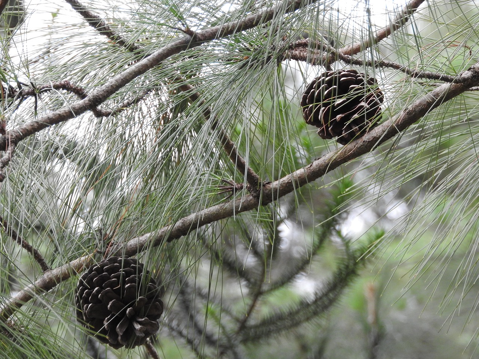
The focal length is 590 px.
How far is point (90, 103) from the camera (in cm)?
37.2
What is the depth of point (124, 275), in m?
0.457
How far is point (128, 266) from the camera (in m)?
0.468
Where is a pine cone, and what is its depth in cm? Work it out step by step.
Position in the image: (119, 302)
Edge pixels: (95, 264), (143, 343)
Apparent size = sqrt((143 - 95)^2 + (343 - 264)^2) = 92 px
True size: about 7.0 cm
Distance = focal length * true size / apparent size = 590 * 7.0 / 92 = 44.9 cm
